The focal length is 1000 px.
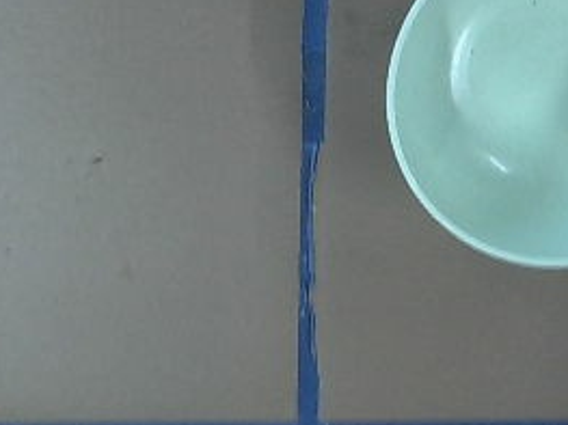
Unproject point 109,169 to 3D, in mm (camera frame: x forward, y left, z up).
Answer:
(438, 76, 19)

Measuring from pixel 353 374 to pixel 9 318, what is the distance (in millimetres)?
158

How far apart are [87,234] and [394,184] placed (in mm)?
137

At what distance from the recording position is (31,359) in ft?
1.53

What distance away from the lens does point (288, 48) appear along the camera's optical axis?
421 millimetres

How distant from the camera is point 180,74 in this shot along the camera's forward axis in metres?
0.42

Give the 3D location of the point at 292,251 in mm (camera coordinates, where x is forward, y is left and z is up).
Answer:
(450, -4, -17)

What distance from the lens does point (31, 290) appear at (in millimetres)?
456

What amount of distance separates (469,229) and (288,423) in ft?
0.47

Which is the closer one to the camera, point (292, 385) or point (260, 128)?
point (260, 128)

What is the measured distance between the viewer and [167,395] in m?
0.47

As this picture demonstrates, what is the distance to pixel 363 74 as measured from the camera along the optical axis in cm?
42.4

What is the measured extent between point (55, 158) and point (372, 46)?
0.476 ft

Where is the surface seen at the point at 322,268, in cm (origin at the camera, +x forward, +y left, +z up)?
(45.2, -1.7, -2.5)

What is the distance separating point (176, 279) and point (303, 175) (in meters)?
0.07

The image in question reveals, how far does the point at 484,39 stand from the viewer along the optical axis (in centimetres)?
41.4

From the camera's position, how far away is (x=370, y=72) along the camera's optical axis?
424 mm

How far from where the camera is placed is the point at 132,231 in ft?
1.47

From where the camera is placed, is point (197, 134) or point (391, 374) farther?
point (391, 374)

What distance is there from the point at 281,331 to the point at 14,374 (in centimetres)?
12.4

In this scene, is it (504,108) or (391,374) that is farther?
(391,374)
